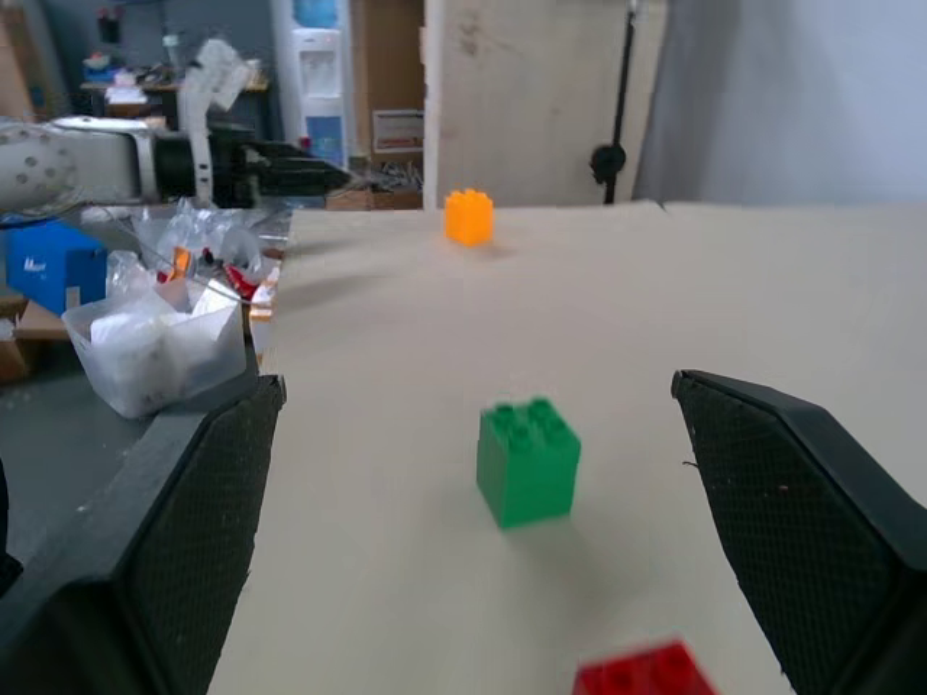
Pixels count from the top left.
The green cube at 529,461 is approximately 4.5 centimeters in width.
In this image, the depth of the red cube at 645,672 is roughly 14.8 centimeters.
